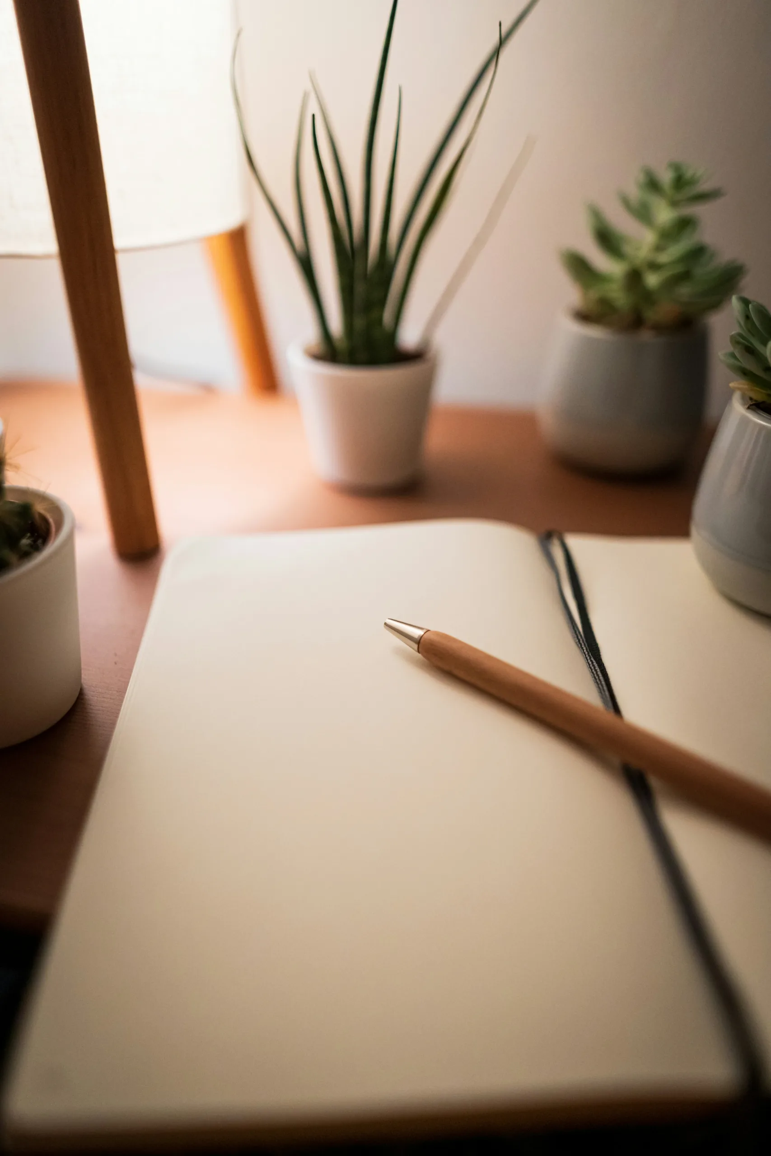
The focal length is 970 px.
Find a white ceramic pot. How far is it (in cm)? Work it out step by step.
Location: (623, 395)
Edges: (539, 407), (705, 386)
Span in pixels = √((705 - 539)² + (407 - 386)²) = 167 px
Actual span ≈ 8.4 cm
Distance from the camera = focal length × actual span / span in pixels = 970 × 8.4 / 167 = 48.8 cm
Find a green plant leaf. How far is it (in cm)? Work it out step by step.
Location: (276, 214)
Edges: (237, 36), (332, 355)
Span in pixels = √((332 - 237)² + (355 - 36)²) = 333 px
Actual span ≈ 15.8 cm
Distance from the camera = focal length × actual span / span in pixels = 970 × 15.8 / 333 = 46.0 cm
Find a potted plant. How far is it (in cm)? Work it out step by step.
Location: (638, 332)
Edges: (601, 471), (680, 163)
Span in pixels = √((680 - 601)² + (471 - 163)²) = 318 px
Actual span ≈ 15.7 cm
Distance from the camera = focal length × actual span / span in pixels = 970 × 15.7 / 318 = 47.9 cm
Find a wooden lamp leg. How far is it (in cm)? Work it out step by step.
Location: (243, 308)
Edges: (224, 232), (265, 392)
Span in pixels = √((265 - 224)² + (392 - 232)²) = 165 px
Actual span ≈ 9.9 cm
Distance from the camera = focal length × actual span / span in pixels = 970 × 9.9 / 165 = 58.2 cm
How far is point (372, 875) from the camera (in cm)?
29.6
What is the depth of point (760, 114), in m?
0.51
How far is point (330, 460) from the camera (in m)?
0.50
